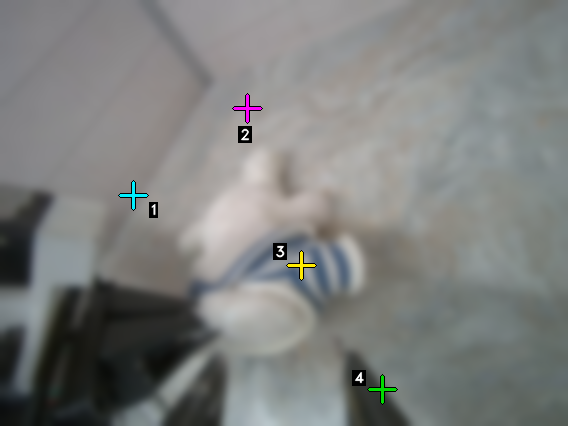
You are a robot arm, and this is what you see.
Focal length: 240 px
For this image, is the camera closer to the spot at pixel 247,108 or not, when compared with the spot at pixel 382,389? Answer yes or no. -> no
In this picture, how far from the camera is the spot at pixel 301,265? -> roughly 6.6 inches
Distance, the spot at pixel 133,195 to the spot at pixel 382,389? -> roughly 31.8 inches
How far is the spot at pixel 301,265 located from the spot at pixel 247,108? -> roughly 20.2 inches
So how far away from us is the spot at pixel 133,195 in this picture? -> roughly 28.0 inches
